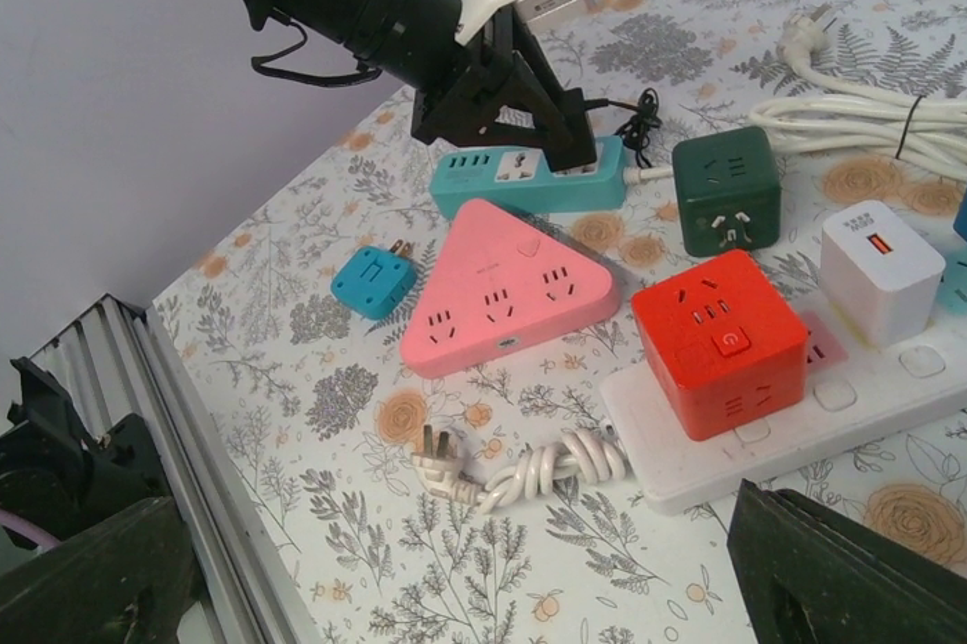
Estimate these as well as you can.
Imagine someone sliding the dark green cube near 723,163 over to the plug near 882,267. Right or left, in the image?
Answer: right
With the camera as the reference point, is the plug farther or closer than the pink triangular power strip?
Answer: closer
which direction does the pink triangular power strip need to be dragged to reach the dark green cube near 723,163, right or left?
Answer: right
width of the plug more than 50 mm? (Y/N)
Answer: Y
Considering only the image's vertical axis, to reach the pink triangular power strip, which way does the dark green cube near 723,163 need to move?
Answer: down
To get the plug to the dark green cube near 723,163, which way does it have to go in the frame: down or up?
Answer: up
